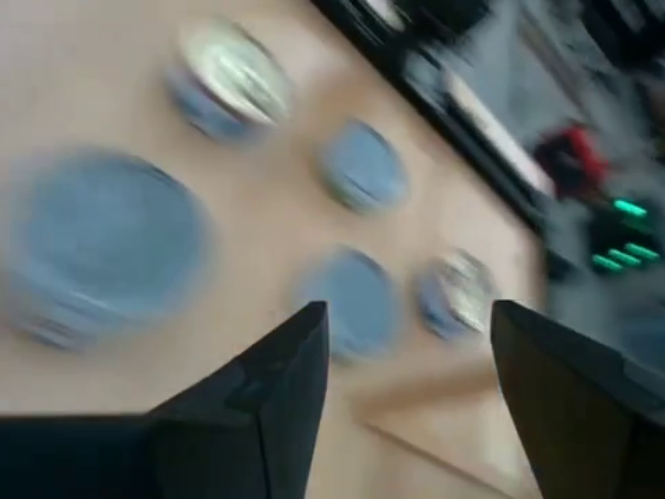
Prompt: Depth comparison between the point at (132, 68) and the point at (36, 325): which is farther?
Response: the point at (132, 68)

Prompt: What distance separates the point at (36, 325) from the point at (618, 376)?
Response: ~27.4 centimeters

Prompt: Checking: how far is the point at (164, 240) from my camera right now?
Response: ~22.5 centimeters

Prompt: Is it more than 5 centimeters from the camera to the point at (280, 465)?
Response: yes

